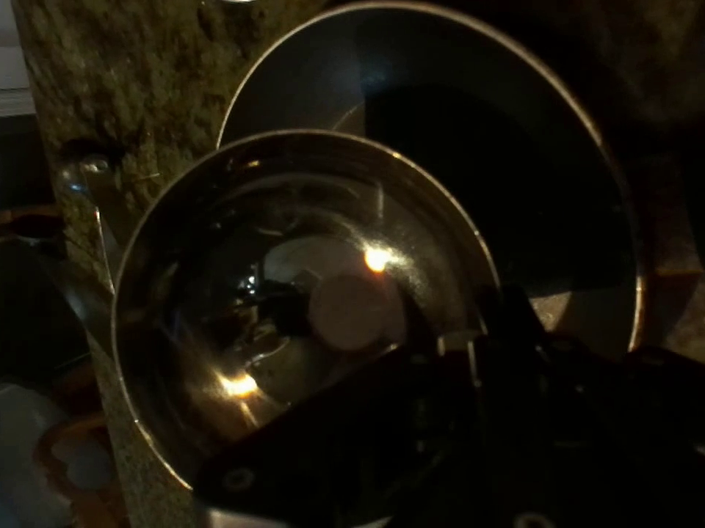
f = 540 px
the frying pan located at (479, 162) distance from viewpoint (cm): 23.1
the steel bowl located at (290, 285) distance from viewpoint (cm): 21.3
the spot at (59, 458) distance from viewpoint (cm): 133.3
the spot at (321, 235) distance from viewpoint (cm): 20.8
the spot at (89, 23) distance from viewpoint (cm): 36.0
